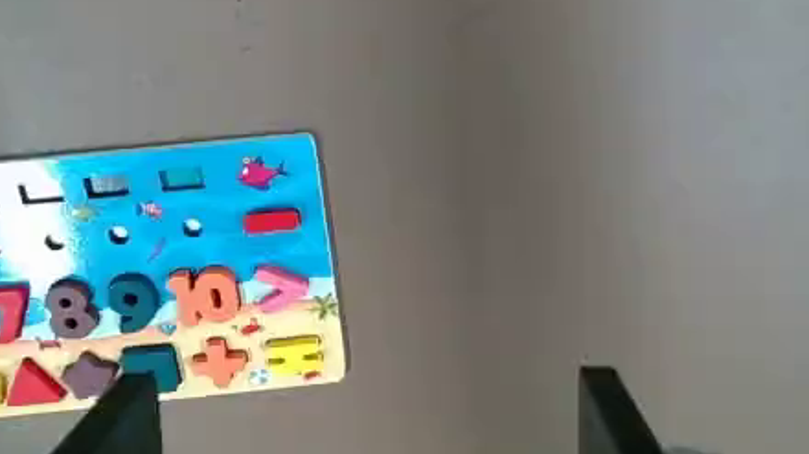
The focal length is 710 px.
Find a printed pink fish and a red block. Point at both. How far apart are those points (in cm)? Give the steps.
Printed pink fish: pixel (258, 175), depth ≈ 42.4 cm
Red block: pixel (271, 219), depth ≈ 43.0 cm
Offset across the image ≈ 2.8 cm
Depth offset = 43.0 - 42.4 = 0.6 cm
Total distance = √(offset across the image² + depth offset²) = √(2.8² + 0.6²) = 2.9 cm
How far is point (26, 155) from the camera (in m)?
0.415
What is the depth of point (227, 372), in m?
0.464
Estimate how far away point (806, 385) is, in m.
0.506
